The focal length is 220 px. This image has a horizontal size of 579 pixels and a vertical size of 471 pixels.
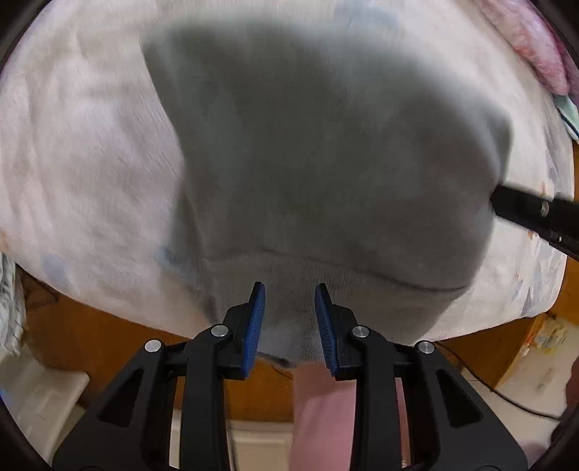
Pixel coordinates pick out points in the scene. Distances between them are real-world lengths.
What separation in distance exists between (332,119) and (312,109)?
0.02 m

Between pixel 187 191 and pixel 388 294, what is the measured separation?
0.20 metres

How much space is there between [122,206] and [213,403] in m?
0.20

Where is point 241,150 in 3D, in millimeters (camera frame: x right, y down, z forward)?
(-37, -64, 160)

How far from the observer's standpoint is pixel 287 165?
0.16 m

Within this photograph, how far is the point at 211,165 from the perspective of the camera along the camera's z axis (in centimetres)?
16.6

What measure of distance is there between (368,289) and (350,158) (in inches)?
4.11

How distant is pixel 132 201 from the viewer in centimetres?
17.2

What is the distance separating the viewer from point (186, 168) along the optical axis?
0.563ft

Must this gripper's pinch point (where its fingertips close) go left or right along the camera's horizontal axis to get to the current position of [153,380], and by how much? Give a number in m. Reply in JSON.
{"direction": "left", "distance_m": 0.046}

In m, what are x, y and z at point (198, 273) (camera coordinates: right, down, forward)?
(-0.084, 0.036, 0.189)

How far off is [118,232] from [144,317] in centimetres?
9.7

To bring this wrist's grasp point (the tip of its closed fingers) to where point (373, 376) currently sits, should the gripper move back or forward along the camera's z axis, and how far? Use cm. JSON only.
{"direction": "back", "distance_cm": 7.3}

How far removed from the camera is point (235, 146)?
0.523 feet

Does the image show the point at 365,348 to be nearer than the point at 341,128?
Yes

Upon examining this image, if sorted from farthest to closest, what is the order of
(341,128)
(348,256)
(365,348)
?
1. (348,256)
2. (341,128)
3. (365,348)

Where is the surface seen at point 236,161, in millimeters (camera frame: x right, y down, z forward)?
(-42, -56, 163)

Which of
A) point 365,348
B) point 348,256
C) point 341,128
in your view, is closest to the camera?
point 365,348

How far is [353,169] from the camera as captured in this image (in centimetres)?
15.2

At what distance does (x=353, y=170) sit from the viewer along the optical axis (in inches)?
6.02

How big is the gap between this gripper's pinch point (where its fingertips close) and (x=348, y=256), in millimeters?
63

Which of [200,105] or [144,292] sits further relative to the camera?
[144,292]

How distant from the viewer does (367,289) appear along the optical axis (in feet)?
0.56

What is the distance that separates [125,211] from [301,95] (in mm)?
188

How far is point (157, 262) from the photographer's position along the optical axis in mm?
186

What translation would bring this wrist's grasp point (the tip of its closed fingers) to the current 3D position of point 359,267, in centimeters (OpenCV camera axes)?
(5.6, -0.8, 4.0)

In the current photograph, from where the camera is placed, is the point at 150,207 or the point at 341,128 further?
the point at 150,207
